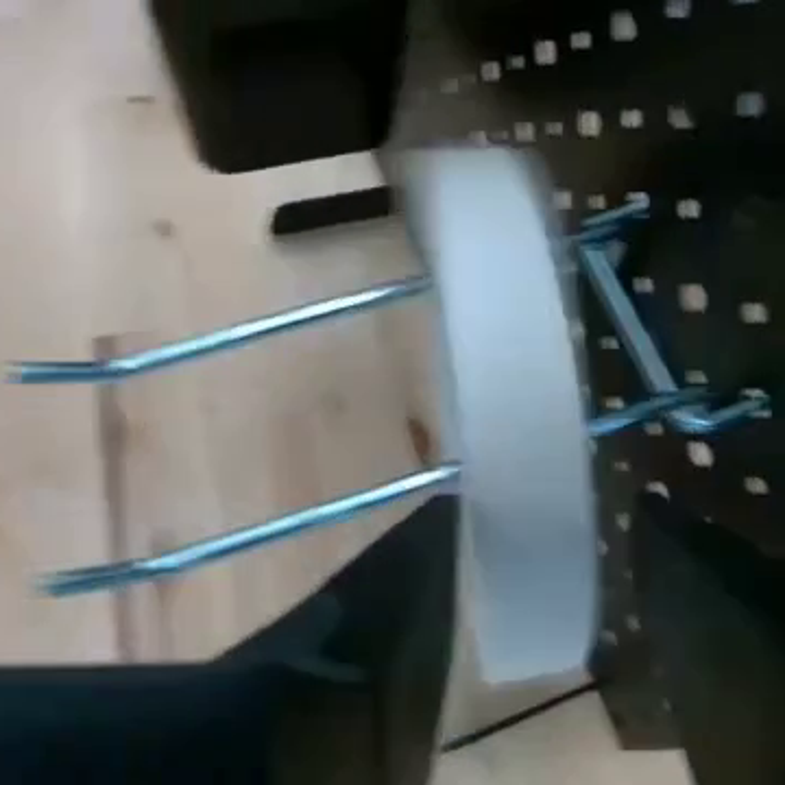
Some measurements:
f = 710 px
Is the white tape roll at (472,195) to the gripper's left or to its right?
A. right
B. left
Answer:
B
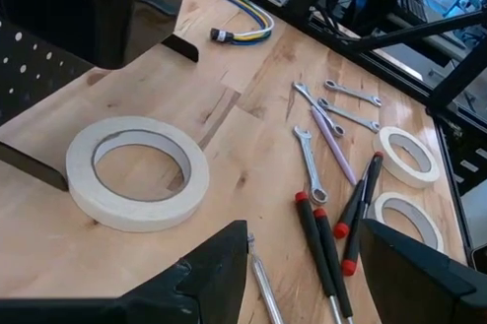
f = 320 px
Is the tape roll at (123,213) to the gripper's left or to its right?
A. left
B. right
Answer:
A
